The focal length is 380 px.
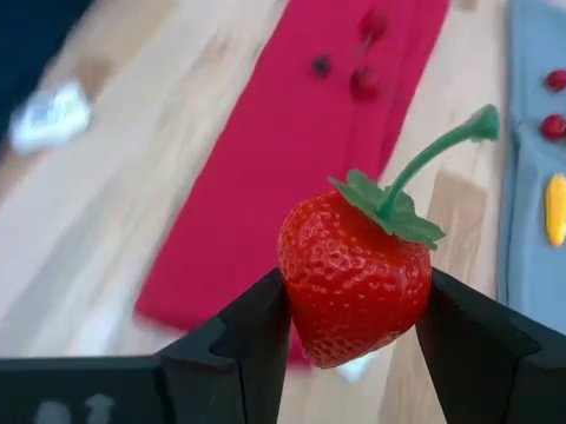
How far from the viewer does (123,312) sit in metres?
0.23

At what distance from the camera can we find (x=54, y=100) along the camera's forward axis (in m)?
0.28

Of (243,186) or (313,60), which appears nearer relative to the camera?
(243,186)

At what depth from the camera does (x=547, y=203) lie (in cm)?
29.9

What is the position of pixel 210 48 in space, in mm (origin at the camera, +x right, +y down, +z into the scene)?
(-60, -137, 326)

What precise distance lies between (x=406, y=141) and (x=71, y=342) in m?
0.27

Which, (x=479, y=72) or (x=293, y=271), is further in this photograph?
(x=479, y=72)

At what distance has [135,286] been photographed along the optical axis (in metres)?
0.23

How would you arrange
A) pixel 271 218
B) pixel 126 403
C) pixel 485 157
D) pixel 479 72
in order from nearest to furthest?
1. pixel 126 403
2. pixel 271 218
3. pixel 485 157
4. pixel 479 72

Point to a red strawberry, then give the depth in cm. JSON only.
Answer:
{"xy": [355, 277], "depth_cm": 8.1}

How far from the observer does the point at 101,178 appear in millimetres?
262

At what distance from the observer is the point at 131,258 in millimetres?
242

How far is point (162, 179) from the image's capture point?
0.877 ft

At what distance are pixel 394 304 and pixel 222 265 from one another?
16.7 cm

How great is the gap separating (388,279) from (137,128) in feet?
0.82

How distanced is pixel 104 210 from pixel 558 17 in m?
0.51

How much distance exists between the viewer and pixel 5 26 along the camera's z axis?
0.29 meters

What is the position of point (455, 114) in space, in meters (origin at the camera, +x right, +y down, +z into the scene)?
(0.158, -0.089, 0.337)
